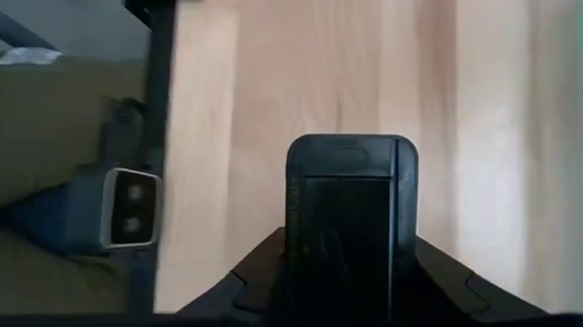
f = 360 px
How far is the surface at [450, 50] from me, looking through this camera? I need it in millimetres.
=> 216
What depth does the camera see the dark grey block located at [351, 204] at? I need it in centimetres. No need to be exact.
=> 8
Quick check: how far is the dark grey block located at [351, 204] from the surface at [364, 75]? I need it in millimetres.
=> 159
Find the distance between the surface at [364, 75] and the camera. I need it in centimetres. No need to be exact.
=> 22
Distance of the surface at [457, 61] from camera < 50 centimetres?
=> Yes.
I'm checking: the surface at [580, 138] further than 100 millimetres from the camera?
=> Yes.
